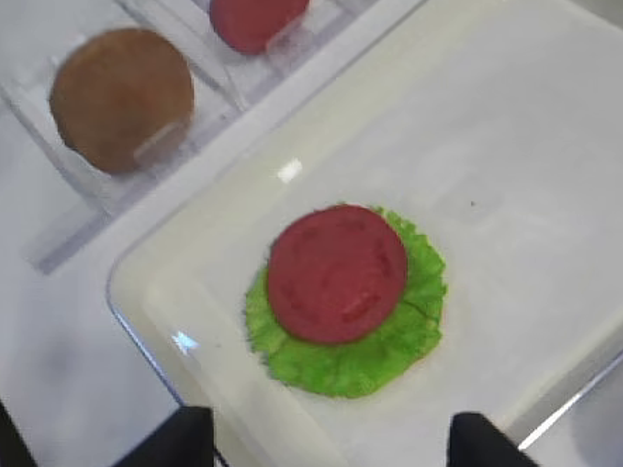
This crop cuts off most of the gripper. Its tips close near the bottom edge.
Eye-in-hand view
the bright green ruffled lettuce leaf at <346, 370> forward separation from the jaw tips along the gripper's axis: 8.8 in
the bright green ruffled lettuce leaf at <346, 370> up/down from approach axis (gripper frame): 4.0 in down
